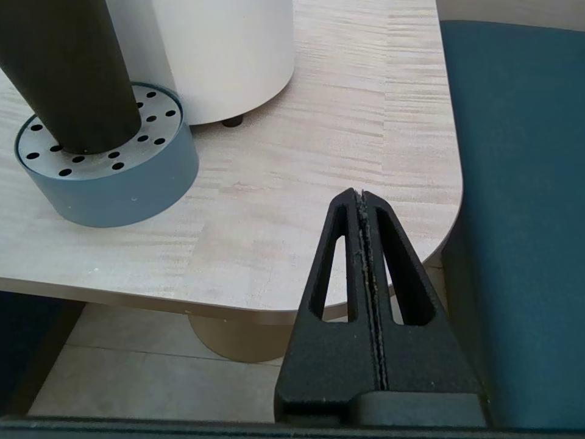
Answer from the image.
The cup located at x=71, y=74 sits 24.4cm from the camera.
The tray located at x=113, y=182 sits 27.8cm from the camera.
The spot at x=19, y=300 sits 89.6cm from the camera.
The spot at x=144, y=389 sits 98.7cm from the camera.
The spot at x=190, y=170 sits 32.8cm from the camera.
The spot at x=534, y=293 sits 58.0cm from the camera.
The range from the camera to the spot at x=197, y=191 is 33.0cm.
